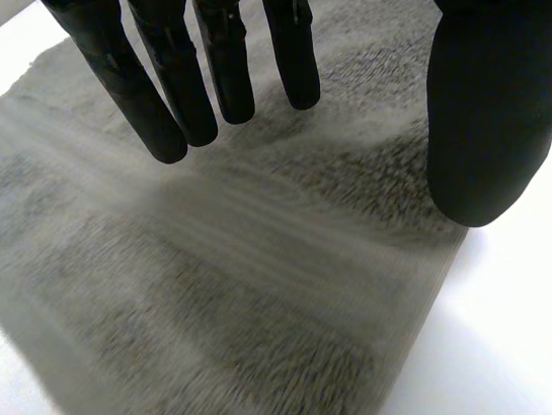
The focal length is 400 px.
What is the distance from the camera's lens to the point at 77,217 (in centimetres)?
20.5

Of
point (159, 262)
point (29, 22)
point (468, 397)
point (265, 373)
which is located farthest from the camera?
point (29, 22)

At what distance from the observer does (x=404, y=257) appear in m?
0.12

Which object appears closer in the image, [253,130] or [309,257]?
[309,257]

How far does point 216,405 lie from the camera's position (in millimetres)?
123

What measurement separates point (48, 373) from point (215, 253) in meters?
0.08

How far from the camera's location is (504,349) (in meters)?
0.10

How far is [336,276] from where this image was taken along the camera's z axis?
0.423ft

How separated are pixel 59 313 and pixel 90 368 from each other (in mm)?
36

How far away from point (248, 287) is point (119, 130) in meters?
0.15

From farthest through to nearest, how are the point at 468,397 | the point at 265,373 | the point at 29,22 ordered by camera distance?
the point at 29,22 > the point at 265,373 > the point at 468,397

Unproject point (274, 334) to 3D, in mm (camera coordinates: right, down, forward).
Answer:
(0, 41, 129)

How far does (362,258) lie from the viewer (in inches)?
4.95

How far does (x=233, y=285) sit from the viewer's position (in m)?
0.14

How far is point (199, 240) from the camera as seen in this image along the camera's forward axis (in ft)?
0.54

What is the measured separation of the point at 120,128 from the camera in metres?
0.24

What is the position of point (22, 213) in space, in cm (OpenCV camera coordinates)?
(-14.3, 0.3, 22.7)

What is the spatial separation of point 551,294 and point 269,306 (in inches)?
3.26

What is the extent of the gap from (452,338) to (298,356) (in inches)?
1.76

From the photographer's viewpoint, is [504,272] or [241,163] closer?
[504,272]

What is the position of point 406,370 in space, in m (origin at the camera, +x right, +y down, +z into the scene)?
(0.036, 0.045, 0.108)

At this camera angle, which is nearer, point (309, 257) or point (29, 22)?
point (309, 257)

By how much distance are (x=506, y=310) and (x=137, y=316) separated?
0.415ft
